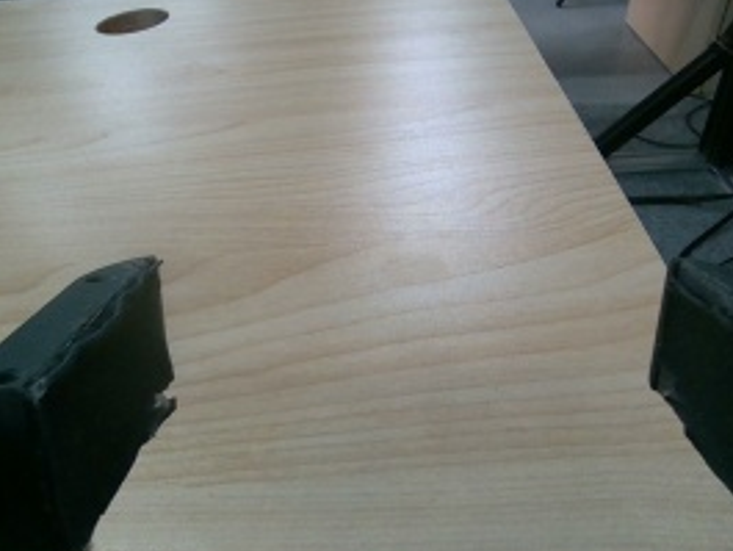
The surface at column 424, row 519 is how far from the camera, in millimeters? 133 mm.
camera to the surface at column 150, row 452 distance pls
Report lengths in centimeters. 15.0 cm.
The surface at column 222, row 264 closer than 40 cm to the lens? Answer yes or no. Yes.
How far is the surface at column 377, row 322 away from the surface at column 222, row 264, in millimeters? 60 mm.
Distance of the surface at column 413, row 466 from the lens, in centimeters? 14.3 cm.
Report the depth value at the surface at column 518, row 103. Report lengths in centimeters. 27.3 cm.
